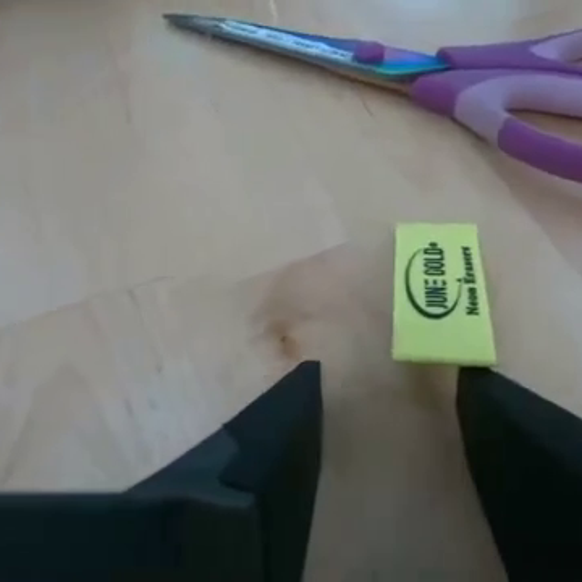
If the image's left-right axis were reversed, which side of the purple-handled scissors located at column 552, row 97 would the small yellow eraser located at column 438, row 295 be on: right or left?
(1) right
(2) left

1

If someone pokes the right side of the small yellow eraser located at column 438, row 295 from the camera's perspective, does it slide closer or farther with respect to the purple-handled scissors located at column 552, row 97?
(1) closer
(2) farther

2

